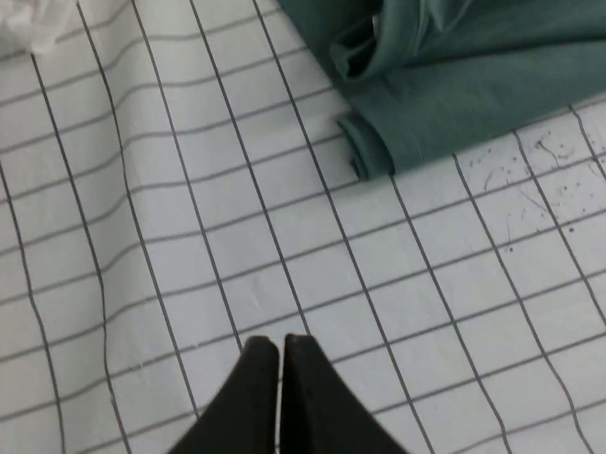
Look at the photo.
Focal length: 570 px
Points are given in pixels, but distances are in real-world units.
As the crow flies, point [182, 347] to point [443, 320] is 0.18 meters.
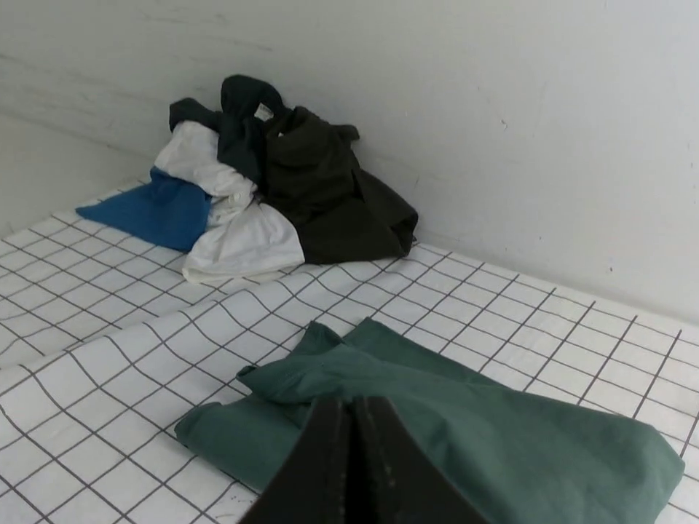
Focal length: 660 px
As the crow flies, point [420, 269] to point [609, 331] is 0.24 meters.
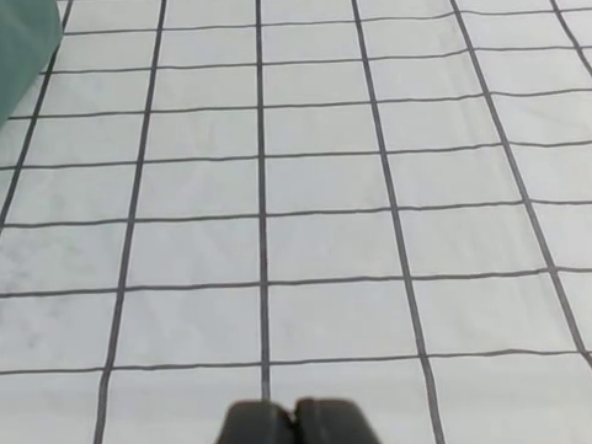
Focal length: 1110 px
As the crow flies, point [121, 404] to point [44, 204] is 0.11 meters.
